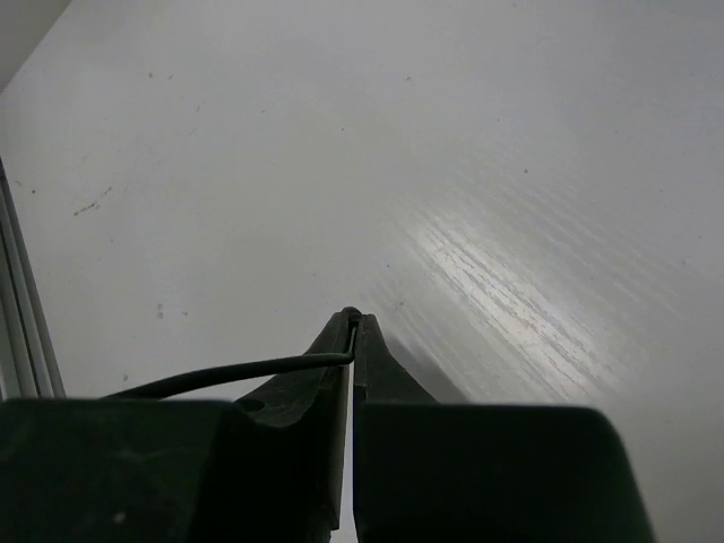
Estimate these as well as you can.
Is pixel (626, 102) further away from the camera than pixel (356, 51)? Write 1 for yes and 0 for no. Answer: 0
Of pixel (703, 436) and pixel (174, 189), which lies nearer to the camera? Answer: pixel (703, 436)
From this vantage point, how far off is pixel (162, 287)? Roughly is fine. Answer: 25 cm
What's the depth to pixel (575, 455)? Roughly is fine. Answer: 3 cm
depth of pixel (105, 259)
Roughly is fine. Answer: 28 cm
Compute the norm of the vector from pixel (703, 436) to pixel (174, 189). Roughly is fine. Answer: 28 cm
